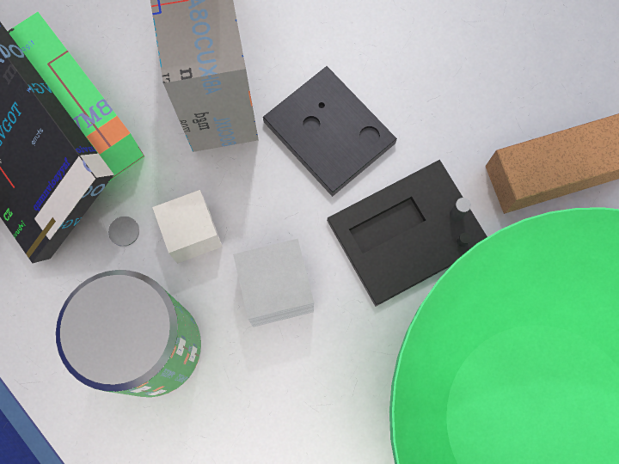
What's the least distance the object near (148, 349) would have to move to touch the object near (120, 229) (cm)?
4.4

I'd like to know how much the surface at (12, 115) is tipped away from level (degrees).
38

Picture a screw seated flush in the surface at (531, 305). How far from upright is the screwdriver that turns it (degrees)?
49

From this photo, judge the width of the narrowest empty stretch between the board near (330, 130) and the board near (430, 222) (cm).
1.5

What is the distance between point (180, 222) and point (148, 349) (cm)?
12.2

